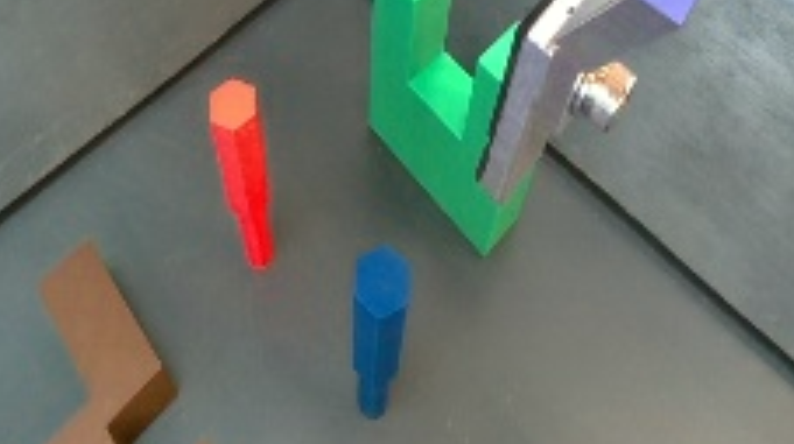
(1) From end to end, how long is the red peg at (x=246, y=173)?
Solution: It's about 9.8cm long.
(2) How do the red peg at (x=246, y=173) and the blue peg at (x=376, y=333) compare, which is closer to the camera?
Solution: That's the blue peg.
(3) I need the width of the red peg at (x=246, y=173).
Solution: Looks like 2.1cm.
